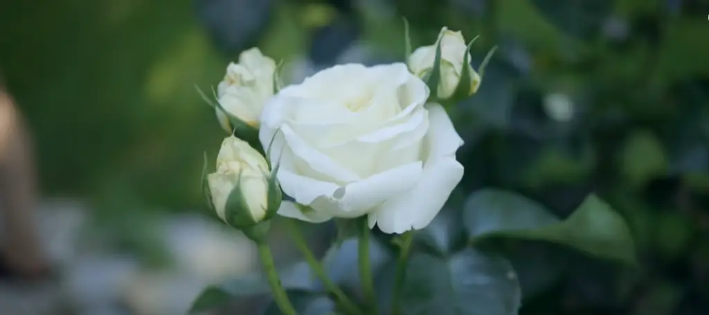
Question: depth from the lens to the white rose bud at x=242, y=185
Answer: ~354 mm.

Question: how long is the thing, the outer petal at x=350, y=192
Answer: ~50 mm.

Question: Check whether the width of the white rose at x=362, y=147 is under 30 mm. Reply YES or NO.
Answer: NO.

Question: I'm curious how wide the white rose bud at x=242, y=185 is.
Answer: ~25 mm.

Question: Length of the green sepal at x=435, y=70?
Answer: ~27 mm.

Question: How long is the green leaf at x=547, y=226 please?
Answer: ~75 mm.

